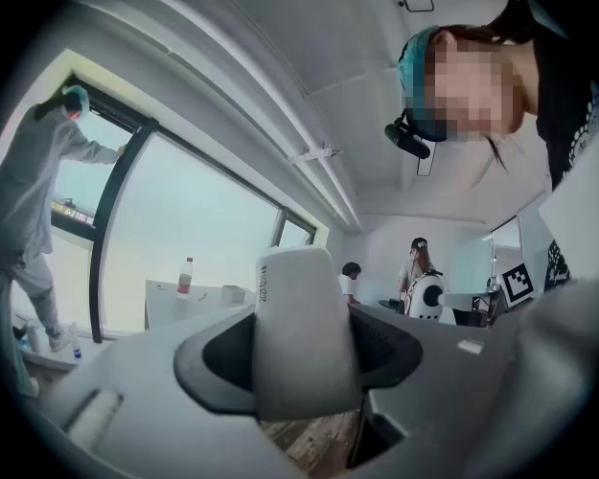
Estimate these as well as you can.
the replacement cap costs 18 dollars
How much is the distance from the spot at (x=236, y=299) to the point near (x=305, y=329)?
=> 0.95 m
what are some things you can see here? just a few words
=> people, windows, a bottle, ceiling pipes
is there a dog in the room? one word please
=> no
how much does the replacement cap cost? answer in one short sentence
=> the replacement cap costs 18 dollars.
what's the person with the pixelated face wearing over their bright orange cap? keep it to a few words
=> the cap is teal, not orange
